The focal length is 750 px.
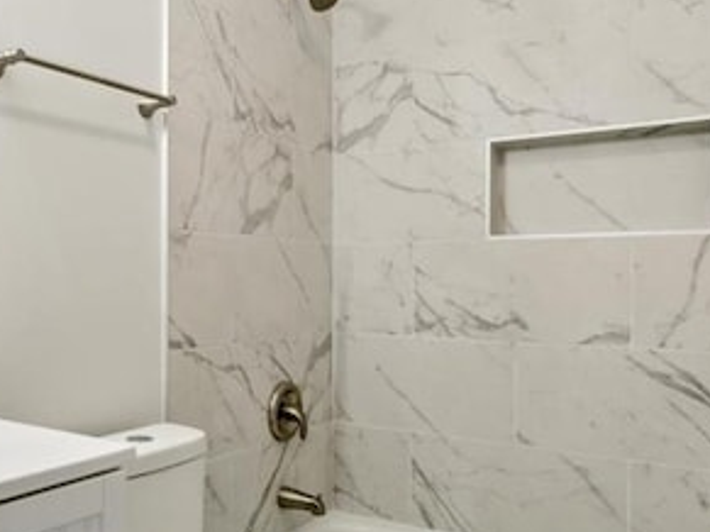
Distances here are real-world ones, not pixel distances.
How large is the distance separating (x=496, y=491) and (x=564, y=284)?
616mm

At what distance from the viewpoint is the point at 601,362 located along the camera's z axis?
2159 mm

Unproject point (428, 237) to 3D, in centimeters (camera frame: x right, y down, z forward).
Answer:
(20, -8, 236)

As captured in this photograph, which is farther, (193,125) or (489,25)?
(489,25)

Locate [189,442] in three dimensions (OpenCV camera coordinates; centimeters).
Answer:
(-35, 37, 151)

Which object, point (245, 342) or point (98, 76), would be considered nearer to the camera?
point (98, 76)

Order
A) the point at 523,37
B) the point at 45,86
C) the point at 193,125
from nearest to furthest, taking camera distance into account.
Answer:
the point at 45,86 < the point at 193,125 < the point at 523,37

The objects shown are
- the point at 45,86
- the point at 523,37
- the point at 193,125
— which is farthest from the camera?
the point at 523,37

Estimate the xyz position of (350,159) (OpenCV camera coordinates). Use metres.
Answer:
(-0.03, -0.34, 2.48)

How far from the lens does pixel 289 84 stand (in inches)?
89.8

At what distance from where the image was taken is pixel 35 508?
2.77 feet

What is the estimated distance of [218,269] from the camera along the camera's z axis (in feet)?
6.41

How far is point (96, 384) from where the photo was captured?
1585 mm

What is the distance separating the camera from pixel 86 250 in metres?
1.58

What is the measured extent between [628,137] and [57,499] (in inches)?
72.1

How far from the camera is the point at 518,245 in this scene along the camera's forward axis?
7.39 feet

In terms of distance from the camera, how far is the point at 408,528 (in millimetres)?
2325

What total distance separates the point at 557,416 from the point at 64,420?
1346 mm

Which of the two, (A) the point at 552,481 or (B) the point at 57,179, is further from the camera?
(A) the point at 552,481

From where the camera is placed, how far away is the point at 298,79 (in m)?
2.33

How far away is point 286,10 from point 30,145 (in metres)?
1.07

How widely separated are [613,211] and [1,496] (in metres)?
1.83

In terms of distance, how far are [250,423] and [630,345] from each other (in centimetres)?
101
